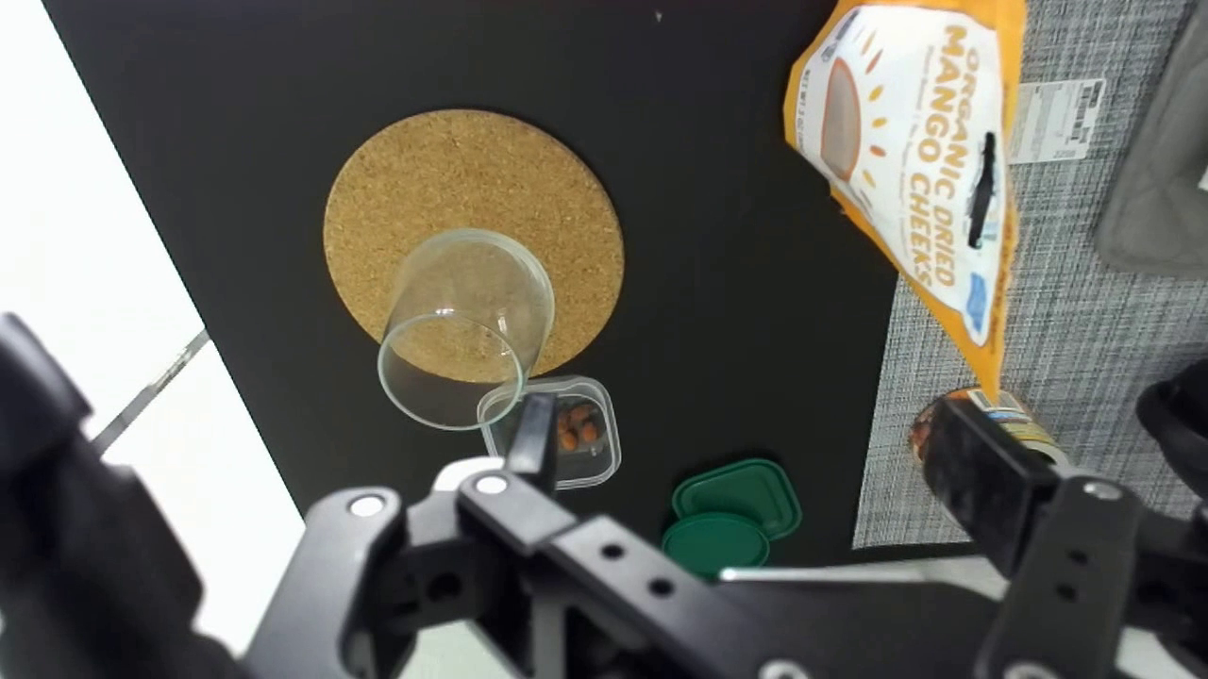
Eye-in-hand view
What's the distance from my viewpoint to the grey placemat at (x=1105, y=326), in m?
0.458
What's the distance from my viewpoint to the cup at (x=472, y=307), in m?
0.342
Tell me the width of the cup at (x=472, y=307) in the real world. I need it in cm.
8.3
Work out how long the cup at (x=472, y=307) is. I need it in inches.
4.9
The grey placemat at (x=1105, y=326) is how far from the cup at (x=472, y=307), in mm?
412
